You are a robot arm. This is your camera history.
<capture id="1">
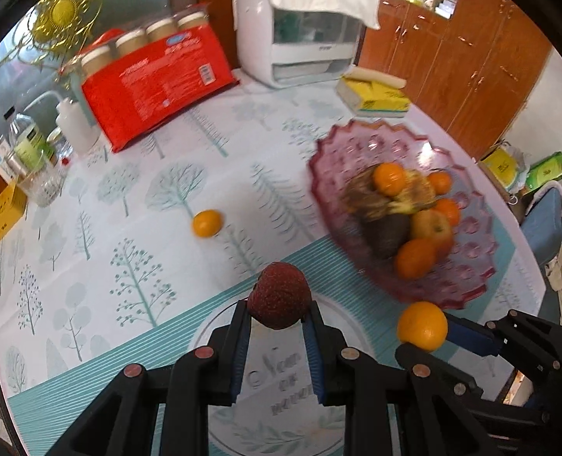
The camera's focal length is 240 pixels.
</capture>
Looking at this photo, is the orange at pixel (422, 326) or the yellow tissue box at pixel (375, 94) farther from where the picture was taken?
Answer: the yellow tissue box
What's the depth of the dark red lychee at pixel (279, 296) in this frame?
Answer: 102 millimeters
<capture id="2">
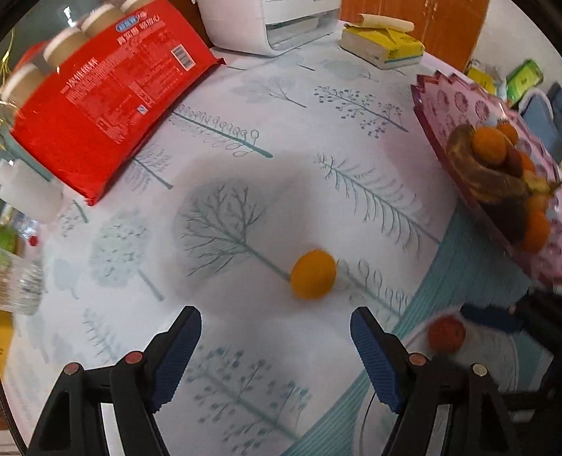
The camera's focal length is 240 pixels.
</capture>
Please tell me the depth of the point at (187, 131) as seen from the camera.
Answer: 258 millimeters
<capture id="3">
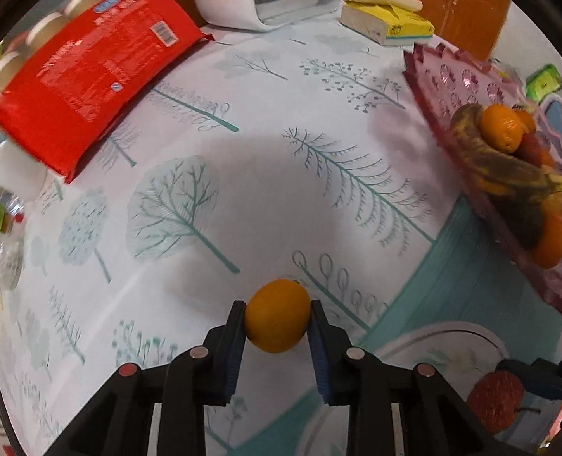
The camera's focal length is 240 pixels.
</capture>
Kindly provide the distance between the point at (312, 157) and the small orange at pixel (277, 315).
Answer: 128 millimeters
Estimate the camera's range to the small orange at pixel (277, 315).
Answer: 97 millimeters
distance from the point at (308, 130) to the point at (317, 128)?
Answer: 8 millimeters
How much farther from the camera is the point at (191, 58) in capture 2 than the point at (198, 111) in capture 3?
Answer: 43 millimeters
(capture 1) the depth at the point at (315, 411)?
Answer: 187 millimeters
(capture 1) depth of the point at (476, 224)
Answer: 254 millimeters
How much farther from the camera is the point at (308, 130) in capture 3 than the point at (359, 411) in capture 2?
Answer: 57 millimeters
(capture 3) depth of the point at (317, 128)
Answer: 192 millimeters
